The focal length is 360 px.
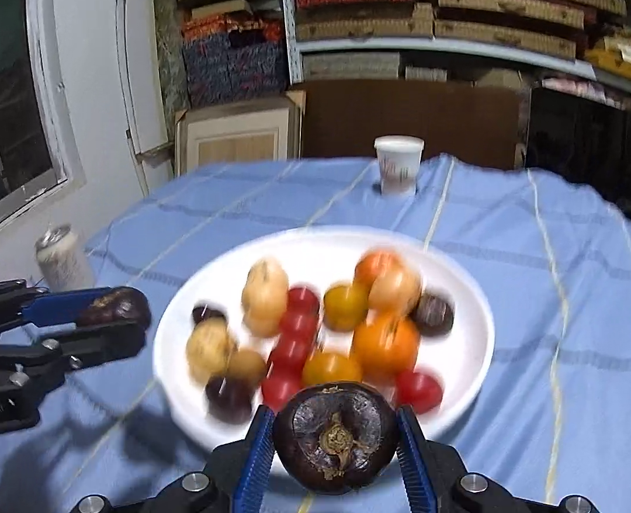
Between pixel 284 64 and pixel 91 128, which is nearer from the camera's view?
pixel 91 128

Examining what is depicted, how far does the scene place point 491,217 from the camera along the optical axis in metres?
0.463

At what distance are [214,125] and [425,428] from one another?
5.257ft

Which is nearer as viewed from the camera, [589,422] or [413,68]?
[589,422]

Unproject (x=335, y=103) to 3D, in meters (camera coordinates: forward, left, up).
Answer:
(1.354, -0.072, 0.618)

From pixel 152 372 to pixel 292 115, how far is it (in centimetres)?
130.4

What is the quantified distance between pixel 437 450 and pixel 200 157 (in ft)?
5.526

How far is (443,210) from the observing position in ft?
1.629

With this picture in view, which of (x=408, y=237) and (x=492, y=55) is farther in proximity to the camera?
(x=492, y=55)

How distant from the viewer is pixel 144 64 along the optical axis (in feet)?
4.500

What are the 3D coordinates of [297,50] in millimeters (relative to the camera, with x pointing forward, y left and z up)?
(1335, 85, 873)

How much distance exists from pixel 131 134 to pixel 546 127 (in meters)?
1.671

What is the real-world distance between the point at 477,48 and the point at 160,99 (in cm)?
138.8

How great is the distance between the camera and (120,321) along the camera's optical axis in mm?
147

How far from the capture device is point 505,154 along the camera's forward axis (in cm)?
117.9

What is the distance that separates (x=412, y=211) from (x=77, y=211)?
1363 mm

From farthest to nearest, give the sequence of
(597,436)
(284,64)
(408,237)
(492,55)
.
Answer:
(284,64)
(492,55)
(408,237)
(597,436)

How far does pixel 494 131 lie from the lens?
45.86 inches

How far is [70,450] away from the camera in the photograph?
0.203 metres

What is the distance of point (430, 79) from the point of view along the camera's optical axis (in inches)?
47.67

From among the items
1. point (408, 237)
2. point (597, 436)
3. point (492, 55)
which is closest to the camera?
point (597, 436)

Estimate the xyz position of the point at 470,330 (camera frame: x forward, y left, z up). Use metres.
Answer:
(0.248, -0.116, -0.052)

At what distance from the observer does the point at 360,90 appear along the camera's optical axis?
130.2cm
